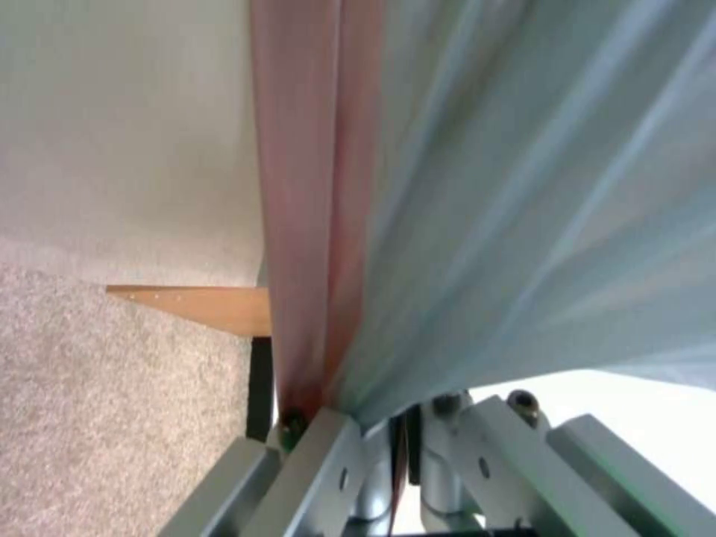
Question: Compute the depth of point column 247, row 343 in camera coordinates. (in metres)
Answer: The camera is 0.711 metres from point column 247, row 343.

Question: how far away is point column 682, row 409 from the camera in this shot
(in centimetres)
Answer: The depth is 56.2 centimetres.

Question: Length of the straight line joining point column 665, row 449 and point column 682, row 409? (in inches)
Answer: That's roughly 2.1 inches.

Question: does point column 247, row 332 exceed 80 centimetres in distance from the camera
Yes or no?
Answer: No

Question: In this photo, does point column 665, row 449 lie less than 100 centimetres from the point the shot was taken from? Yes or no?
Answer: Yes

